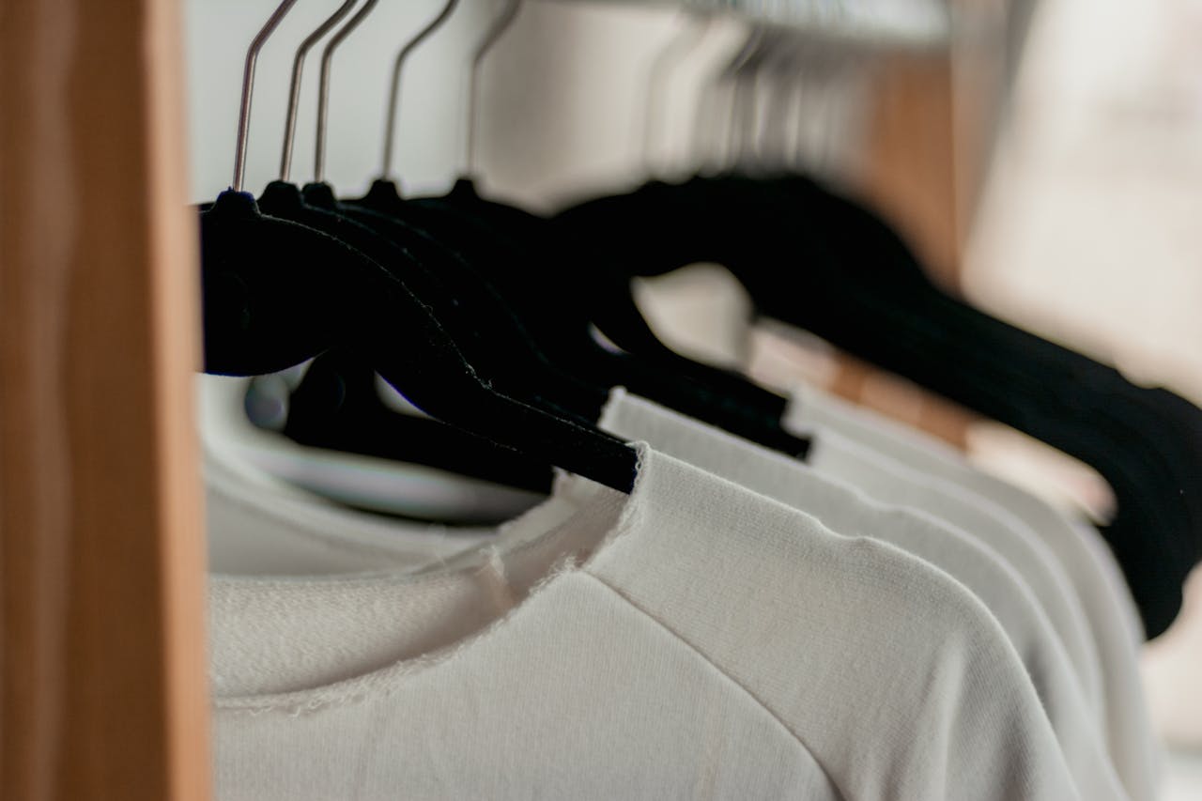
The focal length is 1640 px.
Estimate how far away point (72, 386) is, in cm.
39.7
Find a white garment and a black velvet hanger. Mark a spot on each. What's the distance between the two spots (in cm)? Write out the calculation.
White garment: pixel (632, 669), depth ≈ 53.3 cm
Black velvet hanger: pixel (370, 320), depth ≈ 53.1 cm
Difference in the image plane ≈ 14.2 cm
Depth difference = 53.3 - 53.1 = 0.2 cm
Distance = √(difference in the image plane² + depth difference²) = √(14.2² + 0.2²) = 14.2 cm
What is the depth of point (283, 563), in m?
0.736
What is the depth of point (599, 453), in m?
0.530
